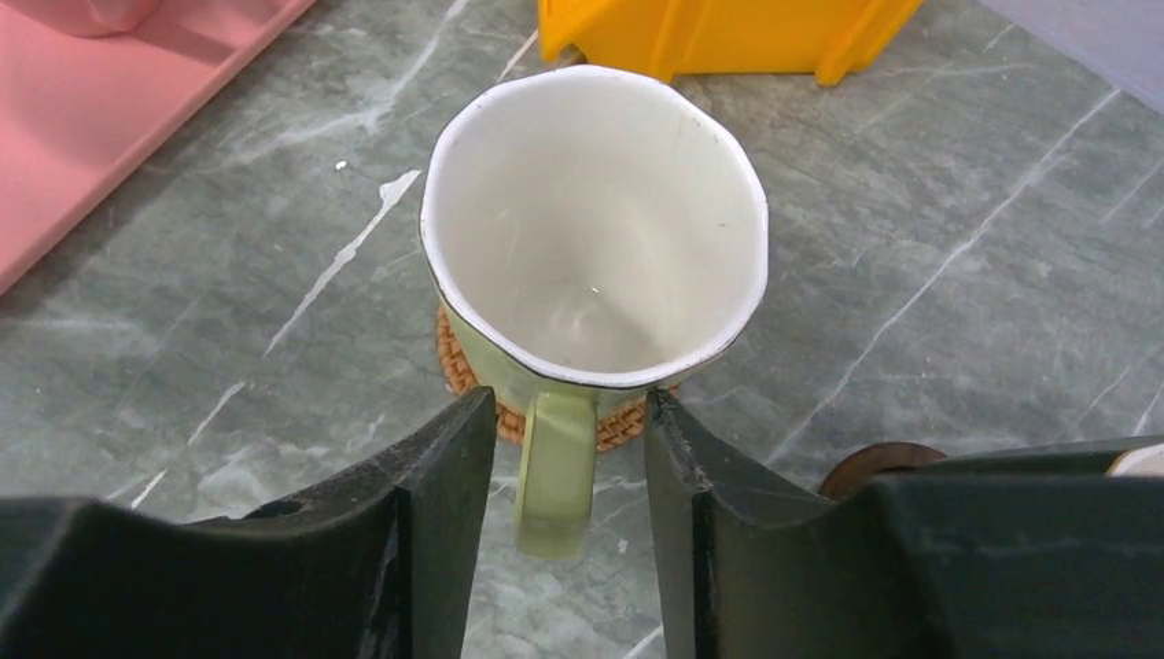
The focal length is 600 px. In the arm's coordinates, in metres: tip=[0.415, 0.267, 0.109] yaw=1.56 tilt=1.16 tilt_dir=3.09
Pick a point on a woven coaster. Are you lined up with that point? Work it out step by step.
Woven coaster: pixel (617, 433)
Where the gripper would land if it went straight down: (570, 401)
Error right in the image ≈ 0.025 m
Error up in the image ≈ 0.004 m
Image right, in the arm's axes = (cos(yaw), sin(yaw)) = (cos(1.56), sin(1.56)) = (0.011, 1.000)
Image up, in the arm's axes = (-sin(yaw), cos(yaw)) = (-1.000, 0.011)
Move = error right × image right + error up × image up = 0.025 × (0.011, 1.000) + 0.004 × (-1.000, 0.011) = (-0.004, 0.025) m
New position = tip + move = (0.415, 0.267) + (-0.004, 0.025) = (0.411, 0.292) m
Distance to move = √((-0.004)² + 0.025²) = 0.025 m
Lined up (within 0.02 m)? 0.025 ≥ 0.02, so no
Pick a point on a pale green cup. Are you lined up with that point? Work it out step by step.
Pale green cup: pixel (596, 205)
Where the gripper would land if it went straight down: (570, 401)
Error right in the image ≈ 0.007 m
Error up in the image ≈ 0.062 m
Image right, in the arm's axes = (cos(yaw), sin(yaw)) = (cos(1.56), sin(1.56)) = (0.011, 1.000)
Image up, in the arm's axes = (-sin(yaw), cos(yaw)) = (-1.000, 0.011)
Move = error right × image right + error up × image up = 0.007 × (0.011, 1.000) + 0.062 × (-1.000, 0.011) = (-0.062, 0.008) m
New position = tip + move = (0.415, 0.267) + (-0.062, 0.008) = (0.353, 0.275) m
Distance to move = √((-0.062)² + 0.008²) = 0.063 m
Lined up (within 0.02 m)? 0.063 ≥ 0.02, so no
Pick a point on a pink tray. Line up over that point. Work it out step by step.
Pink tray: pixel (99, 95)
Where the gripper would land if it went straight down: (570, 401)
Error right in the image ≈ -0.199 m
Error up in the image ≈ 0.142 m
Image right, in the arm's axes = (cos(yaw), sin(yaw)) = (cos(1.56), sin(1.56)) = (0.011, 1.000)
Image up, in the arm's axes = (-sin(yaw), cos(yaw)) = (-1.000, 0.011)
Move = error right × image right + error up × image up = -0.199 × (0.011, 1.000) + 0.142 × (-1.000, 0.011) = (-0.144, -0.197) m
New position = tip + move = (0.415, 0.267) + (-0.144, -0.197) = (0.271, 0.070) m
Distance to move = √((-0.144)² + (-0.197)²) = 0.244 m
Lined up to begin with (within 0.02 m)? 0.244 ≥ 0.02, so no
